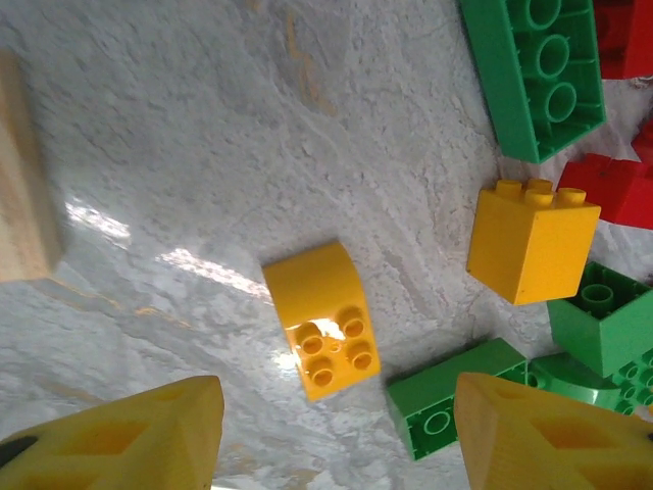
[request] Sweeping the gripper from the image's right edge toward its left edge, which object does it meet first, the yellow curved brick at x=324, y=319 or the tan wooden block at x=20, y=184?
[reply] The yellow curved brick.
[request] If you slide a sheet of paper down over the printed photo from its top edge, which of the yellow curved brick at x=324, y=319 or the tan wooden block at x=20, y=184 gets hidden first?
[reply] The tan wooden block.
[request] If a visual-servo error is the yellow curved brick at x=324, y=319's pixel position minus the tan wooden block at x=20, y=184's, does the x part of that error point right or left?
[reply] Right.
